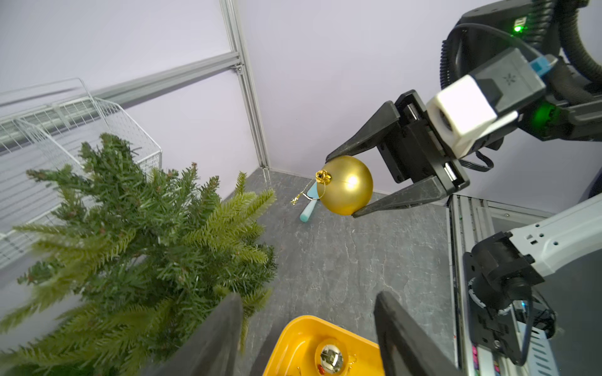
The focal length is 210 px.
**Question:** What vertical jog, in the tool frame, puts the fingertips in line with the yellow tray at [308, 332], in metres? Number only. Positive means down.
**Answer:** 0.316

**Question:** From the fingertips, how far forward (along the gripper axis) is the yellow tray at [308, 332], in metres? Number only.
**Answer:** 0.172

